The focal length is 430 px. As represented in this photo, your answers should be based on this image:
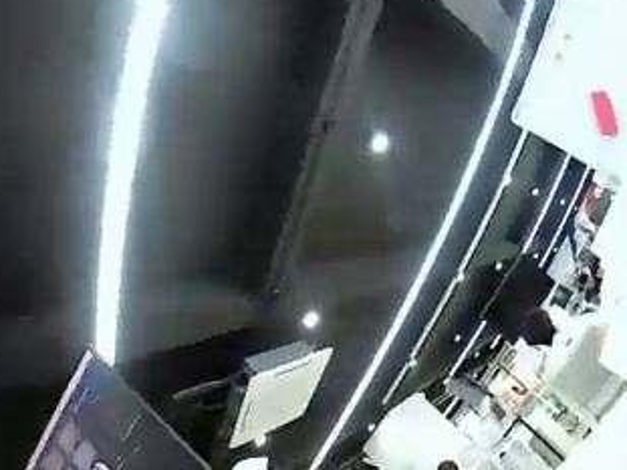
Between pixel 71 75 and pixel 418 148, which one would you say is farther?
pixel 418 148

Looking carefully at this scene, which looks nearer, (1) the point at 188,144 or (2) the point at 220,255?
(1) the point at 188,144

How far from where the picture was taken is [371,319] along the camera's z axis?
4501mm

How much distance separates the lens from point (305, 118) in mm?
2795

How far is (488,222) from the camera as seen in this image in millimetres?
5483

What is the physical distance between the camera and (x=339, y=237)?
3.53 metres

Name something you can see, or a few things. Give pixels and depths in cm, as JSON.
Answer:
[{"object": "hanging monitor", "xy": [105, 466], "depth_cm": 66.5}]

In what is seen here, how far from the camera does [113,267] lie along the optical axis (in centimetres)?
179.4

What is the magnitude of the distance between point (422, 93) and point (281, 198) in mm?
1591

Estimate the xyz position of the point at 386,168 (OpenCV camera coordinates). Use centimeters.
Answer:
(61.6, -57.5, 353.7)

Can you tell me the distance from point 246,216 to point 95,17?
5.315ft

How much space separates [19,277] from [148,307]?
2.975ft

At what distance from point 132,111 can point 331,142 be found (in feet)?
5.54

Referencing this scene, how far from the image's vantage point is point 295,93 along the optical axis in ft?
8.72

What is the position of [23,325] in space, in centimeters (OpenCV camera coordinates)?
(-162.6, 44.4, 194.1)

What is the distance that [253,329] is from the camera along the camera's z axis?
10.890 ft

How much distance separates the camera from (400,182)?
3761 mm

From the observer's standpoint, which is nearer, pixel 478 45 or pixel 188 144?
pixel 188 144
